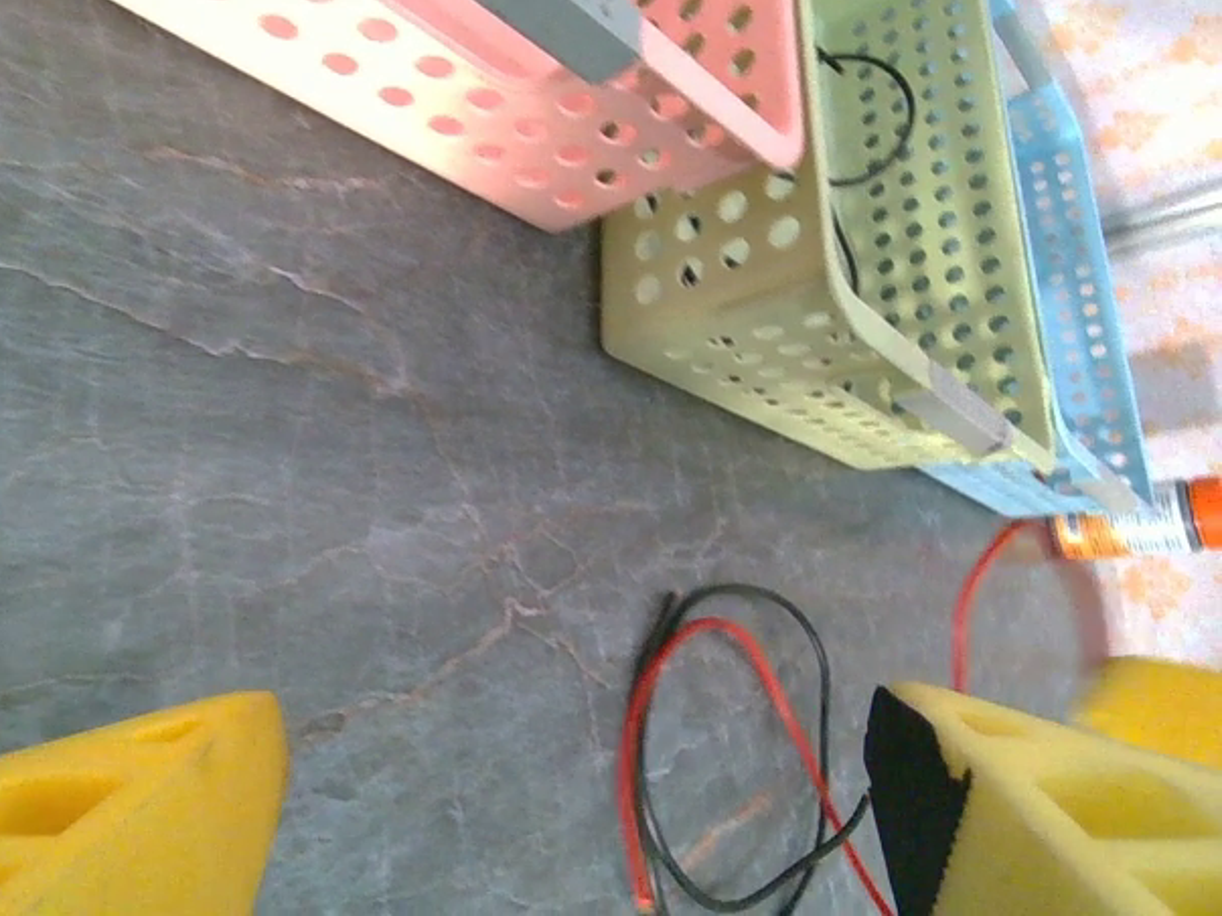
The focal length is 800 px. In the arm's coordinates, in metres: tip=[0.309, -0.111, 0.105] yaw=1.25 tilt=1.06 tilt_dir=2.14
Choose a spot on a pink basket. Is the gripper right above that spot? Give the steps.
Pink basket: at (580, 106)
Spot straight below the gripper: (221, 709)
Gap right in the picture ≈ 0.041 m
Gap up in the picture ≈ 0.131 m
Picture right, in the arm's axes = (cos(yaw), sin(yaw)) = (cos(1.25), sin(1.25)) = (0.315, 0.949)
Picture up, in the arm's axes = (-sin(yaw), cos(yaw)) = (-0.949, 0.315)
Move = gap right × picture right + gap up × picture up = 0.041 × (0.315, 0.949) + 0.131 × (-0.949, 0.315) = (-0.111, 0.080) m
Target = tip + move = (0.309, -0.111) + (-0.111, 0.080) = (0.198, -0.031) m
Length of the move = √((-0.111)² + 0.080²) = 0.137 m
Lined up (within 0.02 m)? 0.137 ≥ 0.02, so no
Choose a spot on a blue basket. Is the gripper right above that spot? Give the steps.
Blue basket: at (1103, 475)
Spot straight below the gripper: (221, 709)
Gap right in the picture ≈ 0.376 m
Gap up in the picture ≈ 0.095 m
Picture right, in the arm's axes = (cos(yaw), sin(yaw)) = (cos(1.25), sin(1.25)) = (0.315, 0.949)
Picture up, in the arm's axes = (-sin(yaw), cos(yaw)) = (-0.949, 0.315)
Move = gap right × picture right + gap up × picture up = 0.376 × (0.315, 0.949) + 0.095 × (-0.949, 0.315) = (0.028, 0.387) m
Target = tip + move = (0.309, -0.111) + (0.028, 0.387) = (0.337, 0.276) m
Length of the move = √(0.028² + 0.387²) = 0.388 m
Lined up (within 0.02 m)? 0.388 ≥ 0.02, so no
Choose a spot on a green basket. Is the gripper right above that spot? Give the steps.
Green basket: at (908, 369)
Spot straight below the gripper: (221, 709)
Gap right in the picture ≈ 0.143 m
Gap up in the picture ≈ 0.087 m
Picture right, in the arm's axes = (cos(yaw), sin(yaw)) = (cos(1.25), sin(1.25)) = (0.315, 0.949)
Picture up, in the arm's axes = (-sin(yaw), cos(yaw)) = (-0.949, 0.315)
Move = gap right × picture right + gap up × picture up = 0.143 × (0.315, 0.949) + 0.087 × (-0.949, 0.315) = (-0.038, 0.163) m
Target = tip + move = (0.309, -0.111) + (-0.038, 0.163) = (0.271, 0.052) m
Length of the move = √((-0.038)² + 0.163²) = 0.167 m
Lined up (within 0.02 m)? 0.167 ≥ 0.02, so no
